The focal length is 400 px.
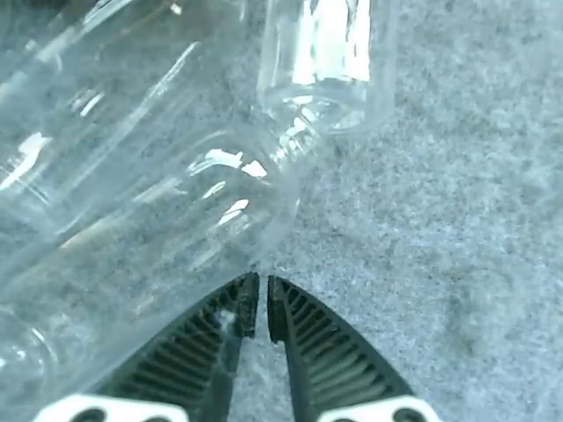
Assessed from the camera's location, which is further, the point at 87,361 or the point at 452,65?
the point at 452,65

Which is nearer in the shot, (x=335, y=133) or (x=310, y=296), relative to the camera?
(x=310, y=296)

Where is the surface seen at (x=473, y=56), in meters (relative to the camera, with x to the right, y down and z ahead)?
(0.068, -0.058, 0.149)

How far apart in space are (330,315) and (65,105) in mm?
113

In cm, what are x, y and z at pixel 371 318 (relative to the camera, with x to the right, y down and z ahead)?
(2.7, 3.6, 13.4)

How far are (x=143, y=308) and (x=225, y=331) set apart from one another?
0.145 ft

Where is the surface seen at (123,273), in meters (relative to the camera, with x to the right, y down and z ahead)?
(-0.055, 0.020, 0.131)

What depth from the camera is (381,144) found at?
0.467 feet

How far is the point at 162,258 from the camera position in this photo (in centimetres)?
13.2

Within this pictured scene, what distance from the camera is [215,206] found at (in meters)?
0.135

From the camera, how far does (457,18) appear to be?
0.150m

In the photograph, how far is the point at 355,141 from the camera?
14.2 cm

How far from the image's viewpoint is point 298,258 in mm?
135

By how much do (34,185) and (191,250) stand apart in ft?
0.183

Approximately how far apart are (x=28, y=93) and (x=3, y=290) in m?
0.066

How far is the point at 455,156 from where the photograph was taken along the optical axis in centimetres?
14.3

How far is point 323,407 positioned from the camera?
0.078 m

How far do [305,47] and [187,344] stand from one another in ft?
0.356

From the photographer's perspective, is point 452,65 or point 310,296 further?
point 452,65

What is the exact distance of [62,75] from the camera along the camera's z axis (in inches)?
5.42

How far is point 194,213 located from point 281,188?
3.1 centimetres
